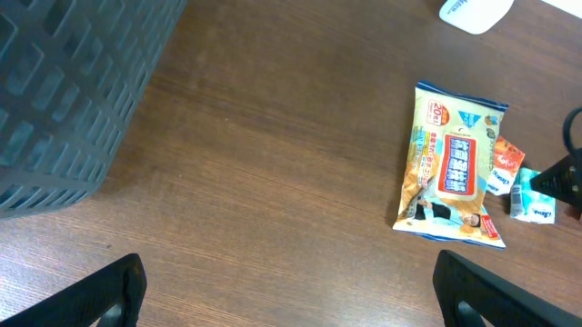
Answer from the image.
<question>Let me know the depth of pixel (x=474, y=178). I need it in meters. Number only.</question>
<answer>0.398</answer>
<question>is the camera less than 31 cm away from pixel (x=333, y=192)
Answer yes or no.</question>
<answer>No</answer>
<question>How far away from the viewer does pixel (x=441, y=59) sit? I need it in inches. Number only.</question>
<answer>18.6</answer>
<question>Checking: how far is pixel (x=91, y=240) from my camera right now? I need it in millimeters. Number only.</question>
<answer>323</answer>
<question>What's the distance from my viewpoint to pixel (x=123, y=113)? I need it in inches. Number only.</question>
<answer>11.5</answer>
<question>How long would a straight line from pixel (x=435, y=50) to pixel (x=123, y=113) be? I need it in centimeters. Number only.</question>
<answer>45.9</answer>
